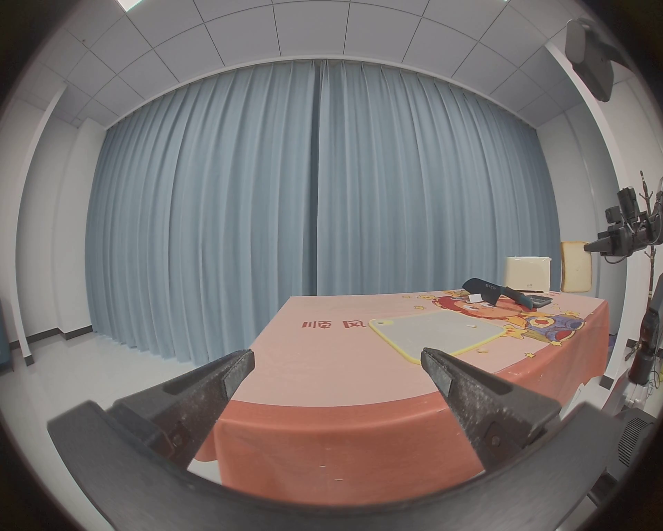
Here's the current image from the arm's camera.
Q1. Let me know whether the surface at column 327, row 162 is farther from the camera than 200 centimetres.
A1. No.

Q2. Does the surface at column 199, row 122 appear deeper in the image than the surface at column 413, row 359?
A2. Yes.

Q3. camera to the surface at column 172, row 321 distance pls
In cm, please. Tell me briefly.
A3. Depth: 116.5 centimetres.

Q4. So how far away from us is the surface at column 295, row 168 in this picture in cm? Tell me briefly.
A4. That's 117.6 centimetres.

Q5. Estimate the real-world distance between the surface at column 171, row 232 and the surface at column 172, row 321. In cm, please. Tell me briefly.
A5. Best guess: 73.9 centimetres.

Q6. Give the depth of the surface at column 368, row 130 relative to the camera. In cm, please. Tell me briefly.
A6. About 120.6 centimetres from the camera.

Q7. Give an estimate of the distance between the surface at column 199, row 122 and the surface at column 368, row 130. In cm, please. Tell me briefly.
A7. Close to 151.0 centimetres.

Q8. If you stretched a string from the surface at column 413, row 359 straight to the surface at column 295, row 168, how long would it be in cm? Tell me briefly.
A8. Approximately 130.7 centimetres.

